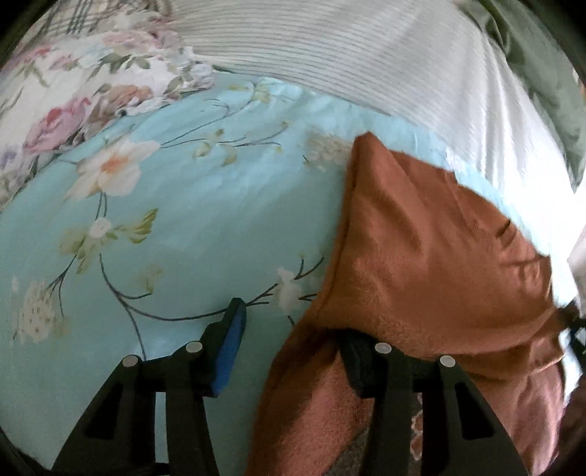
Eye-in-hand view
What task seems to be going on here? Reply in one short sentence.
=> A piece of clothing or cloth on a bed is being handled, perhaps to fold it.
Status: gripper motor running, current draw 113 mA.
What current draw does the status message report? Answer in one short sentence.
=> The reported current draw is 113 mA.
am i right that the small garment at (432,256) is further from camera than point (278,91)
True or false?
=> false
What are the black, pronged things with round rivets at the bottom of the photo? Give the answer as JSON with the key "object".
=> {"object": "gripper fingers"}
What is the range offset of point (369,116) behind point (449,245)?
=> 0.109 metres
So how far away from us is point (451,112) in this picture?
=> 0.273 metres
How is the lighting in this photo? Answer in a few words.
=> Fairly bright, with soft shadows
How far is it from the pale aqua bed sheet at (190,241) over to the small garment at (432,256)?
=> 0.179 metres
